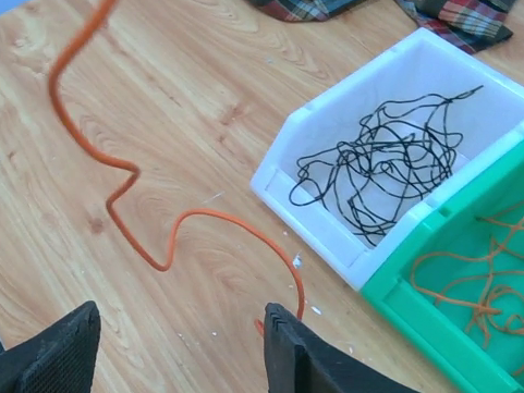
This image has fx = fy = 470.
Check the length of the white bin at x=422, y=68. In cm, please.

18.6 cm.

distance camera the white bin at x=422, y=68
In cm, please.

37.3 cm.

